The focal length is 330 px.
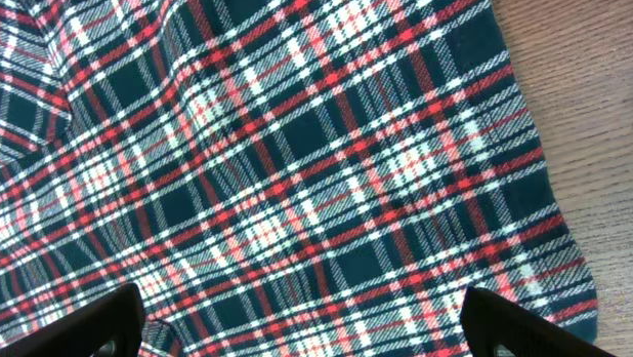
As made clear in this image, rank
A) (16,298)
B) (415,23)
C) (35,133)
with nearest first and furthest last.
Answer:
(415,23) < (35,133) < (16,298)

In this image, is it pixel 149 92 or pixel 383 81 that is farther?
pixel 149 92

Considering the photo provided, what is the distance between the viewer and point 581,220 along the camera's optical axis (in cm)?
15.6

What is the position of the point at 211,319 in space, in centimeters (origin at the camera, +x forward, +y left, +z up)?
(20.6, 6.6, -8.9)

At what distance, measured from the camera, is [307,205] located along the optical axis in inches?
7.03

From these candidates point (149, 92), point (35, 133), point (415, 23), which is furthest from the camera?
point (35, 133)

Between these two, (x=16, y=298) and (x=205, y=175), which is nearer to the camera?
(x=205, y=175)

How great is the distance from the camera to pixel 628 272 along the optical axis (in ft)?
0.51

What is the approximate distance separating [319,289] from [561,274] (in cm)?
12.0

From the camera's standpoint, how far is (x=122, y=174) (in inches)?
7.83

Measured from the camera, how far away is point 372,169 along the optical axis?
16.7 centimetres

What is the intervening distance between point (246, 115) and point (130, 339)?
0.387ft

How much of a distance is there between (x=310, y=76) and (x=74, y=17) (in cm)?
14.1

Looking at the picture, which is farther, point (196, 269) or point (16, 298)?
point (16, 298)

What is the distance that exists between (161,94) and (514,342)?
18.9 cm

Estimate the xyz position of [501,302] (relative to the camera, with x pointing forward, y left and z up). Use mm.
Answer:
(82, -45, -30)

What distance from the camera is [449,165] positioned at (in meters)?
0.16

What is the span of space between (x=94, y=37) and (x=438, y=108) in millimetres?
191

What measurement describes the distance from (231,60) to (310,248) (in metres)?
0.11

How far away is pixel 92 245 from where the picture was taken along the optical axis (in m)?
0.21

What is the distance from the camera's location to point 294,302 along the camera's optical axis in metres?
0.19

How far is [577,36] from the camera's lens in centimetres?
14.2

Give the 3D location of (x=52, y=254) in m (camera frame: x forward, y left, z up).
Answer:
(0.222, 0.181, -0.052)
